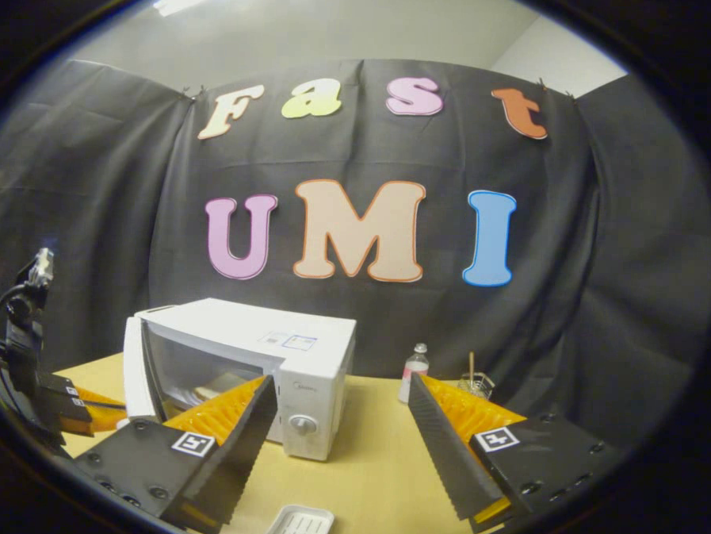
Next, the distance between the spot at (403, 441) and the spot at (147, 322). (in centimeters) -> 60.6 cm or so.
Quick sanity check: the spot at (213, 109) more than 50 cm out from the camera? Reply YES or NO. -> YES
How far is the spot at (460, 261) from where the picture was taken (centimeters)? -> Depth: 66.4 cm.
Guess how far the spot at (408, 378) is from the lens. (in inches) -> Approximately 22.1 in.
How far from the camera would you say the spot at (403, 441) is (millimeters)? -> The camera is 413 mm from the spot at (403, 441).
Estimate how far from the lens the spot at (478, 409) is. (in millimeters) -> 91 mm.
